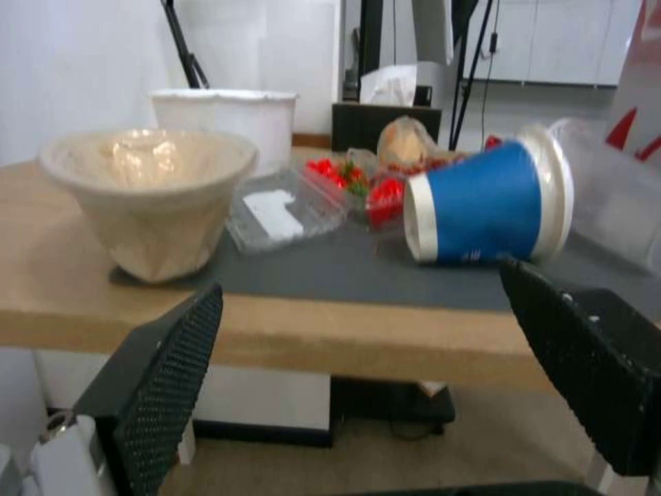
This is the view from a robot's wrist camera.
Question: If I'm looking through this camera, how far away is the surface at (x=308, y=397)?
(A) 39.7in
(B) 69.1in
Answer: (A)

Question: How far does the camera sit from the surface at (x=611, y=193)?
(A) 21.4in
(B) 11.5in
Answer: (B)

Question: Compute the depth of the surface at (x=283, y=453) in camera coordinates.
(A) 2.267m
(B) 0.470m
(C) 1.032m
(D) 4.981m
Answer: (C)

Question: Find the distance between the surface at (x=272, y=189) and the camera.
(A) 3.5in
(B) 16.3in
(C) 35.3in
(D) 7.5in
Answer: (B)

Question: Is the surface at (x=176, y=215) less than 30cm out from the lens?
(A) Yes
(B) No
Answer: (A)

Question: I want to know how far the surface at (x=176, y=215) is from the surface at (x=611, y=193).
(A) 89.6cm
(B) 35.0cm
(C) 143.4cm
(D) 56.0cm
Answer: (B)

